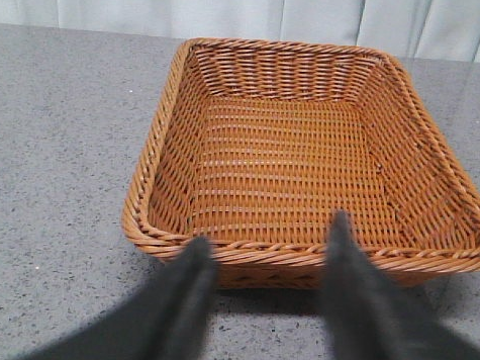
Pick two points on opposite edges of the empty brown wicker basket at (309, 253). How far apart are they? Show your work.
Actual span ~ 24.2 cm
Edges: (139, 160), (463, 169)
Apparent span = sqrt((463 - 139)**2 + (169 - 160)**2) = 324 px
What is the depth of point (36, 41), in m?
0.665
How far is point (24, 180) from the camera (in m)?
0.423
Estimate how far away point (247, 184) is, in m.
0.435
